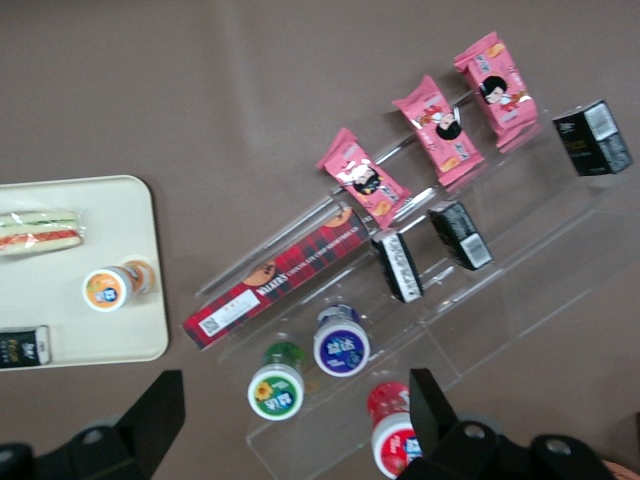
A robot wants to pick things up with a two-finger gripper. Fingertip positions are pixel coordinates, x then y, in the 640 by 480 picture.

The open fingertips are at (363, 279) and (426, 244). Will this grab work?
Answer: Yes

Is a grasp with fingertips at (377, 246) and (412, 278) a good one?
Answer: No

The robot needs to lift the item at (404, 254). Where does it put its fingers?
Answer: [[372, 272], [417, 253]]

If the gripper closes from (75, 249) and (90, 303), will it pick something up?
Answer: No

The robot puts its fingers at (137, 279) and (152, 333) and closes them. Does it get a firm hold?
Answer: No

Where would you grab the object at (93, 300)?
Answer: [[106, 258], [130, 310]]

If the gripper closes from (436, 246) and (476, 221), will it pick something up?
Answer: Yes

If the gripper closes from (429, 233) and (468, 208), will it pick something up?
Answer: Yes

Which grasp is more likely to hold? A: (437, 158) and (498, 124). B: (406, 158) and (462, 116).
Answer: B

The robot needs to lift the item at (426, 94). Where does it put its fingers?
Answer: [[407, 153], [461, 120]]

